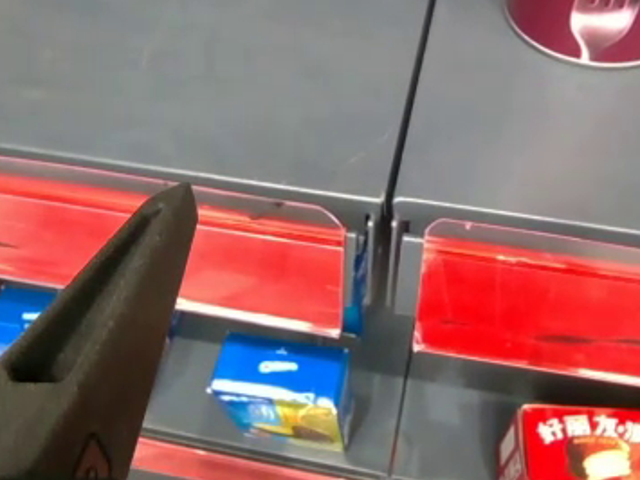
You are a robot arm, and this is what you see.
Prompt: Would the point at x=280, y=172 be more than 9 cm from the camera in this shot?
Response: Yes.

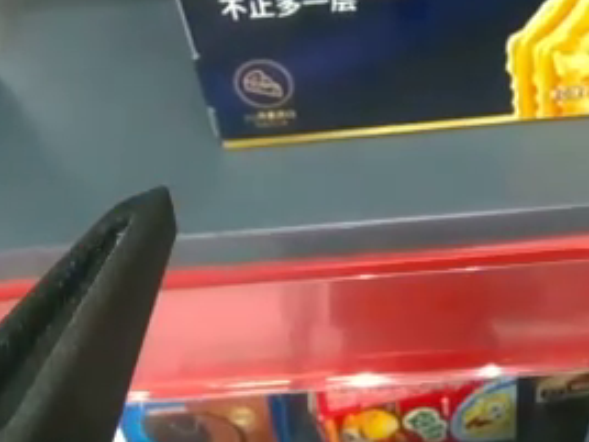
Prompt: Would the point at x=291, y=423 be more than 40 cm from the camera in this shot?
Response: Yes.

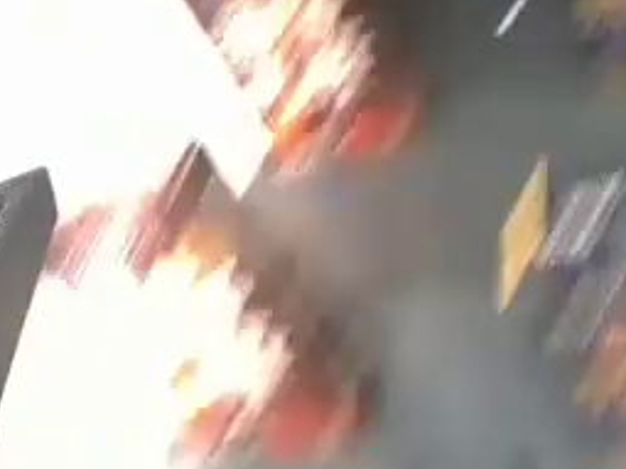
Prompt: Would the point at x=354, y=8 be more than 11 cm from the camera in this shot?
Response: Yes.

